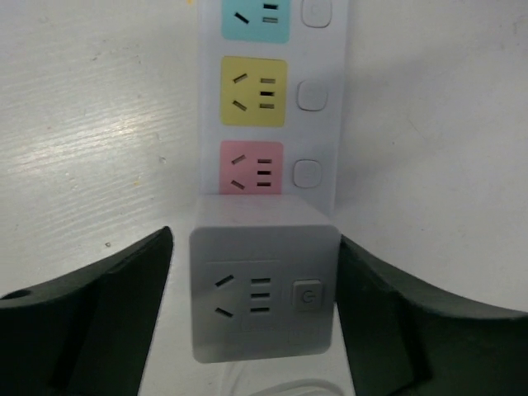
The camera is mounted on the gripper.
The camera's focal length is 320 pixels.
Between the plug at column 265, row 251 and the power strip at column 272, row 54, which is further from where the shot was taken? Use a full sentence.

From the camera's viewpoint, the farther of the power strip at column 272, row 54 and the plug at column 265, row 251 is the power strip.

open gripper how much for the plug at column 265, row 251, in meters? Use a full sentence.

The plug at column 265, row 251 measures 0.057 meters across.

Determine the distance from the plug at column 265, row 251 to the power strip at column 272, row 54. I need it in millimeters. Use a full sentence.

The estimated distance from the power strip at column 272, row 54 to the plug at column 265, row 251 is 103 millimeters.

